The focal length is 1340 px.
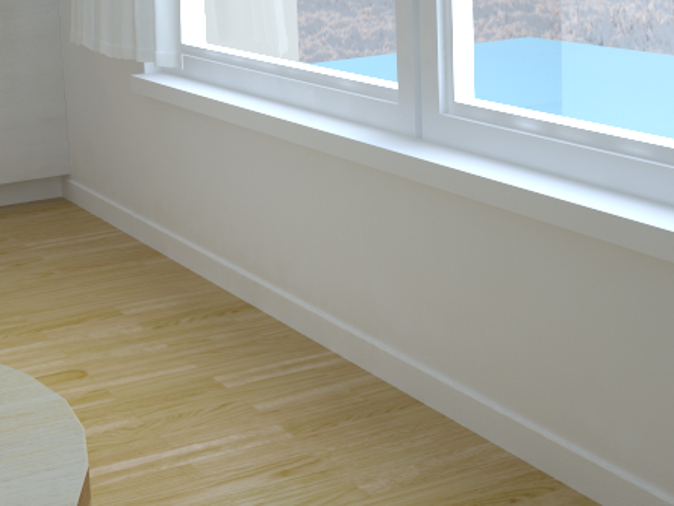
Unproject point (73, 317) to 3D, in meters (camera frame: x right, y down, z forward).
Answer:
(-0.69, 0.17, 3.50)

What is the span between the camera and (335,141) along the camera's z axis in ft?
9.67

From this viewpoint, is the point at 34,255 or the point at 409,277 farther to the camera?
the point at 34,255

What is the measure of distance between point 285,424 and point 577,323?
689mm

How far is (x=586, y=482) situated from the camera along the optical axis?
248cm

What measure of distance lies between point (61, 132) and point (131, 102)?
2.15 feet

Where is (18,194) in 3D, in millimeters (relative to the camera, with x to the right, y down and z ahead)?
(-1137, -205, 4728)

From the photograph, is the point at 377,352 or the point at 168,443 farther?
the point at 377,352

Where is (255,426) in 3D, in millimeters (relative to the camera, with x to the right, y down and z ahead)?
(-170, 354, 2803)

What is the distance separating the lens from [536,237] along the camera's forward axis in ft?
8.14

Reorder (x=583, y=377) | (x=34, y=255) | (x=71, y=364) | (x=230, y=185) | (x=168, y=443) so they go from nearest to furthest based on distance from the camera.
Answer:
(x=583, y=377), (x=168, y=443), (x=71, y=364), (x=230, y=185), (x=34, y=255)

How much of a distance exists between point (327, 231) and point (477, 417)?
631 millimetres

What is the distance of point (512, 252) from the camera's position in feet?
8.37

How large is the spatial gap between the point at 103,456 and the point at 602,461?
0.95m

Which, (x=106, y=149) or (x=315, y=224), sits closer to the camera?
(x=315, y=224)

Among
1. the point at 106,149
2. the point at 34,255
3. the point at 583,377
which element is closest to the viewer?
the point at 583,377

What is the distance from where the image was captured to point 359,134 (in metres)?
2.94

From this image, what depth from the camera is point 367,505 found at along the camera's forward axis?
2.46 m

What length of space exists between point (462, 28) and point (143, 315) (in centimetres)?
125

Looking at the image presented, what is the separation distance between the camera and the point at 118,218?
171 inches

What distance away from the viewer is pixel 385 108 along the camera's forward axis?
2.95 metres

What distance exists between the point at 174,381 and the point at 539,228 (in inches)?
39.1

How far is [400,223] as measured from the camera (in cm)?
287
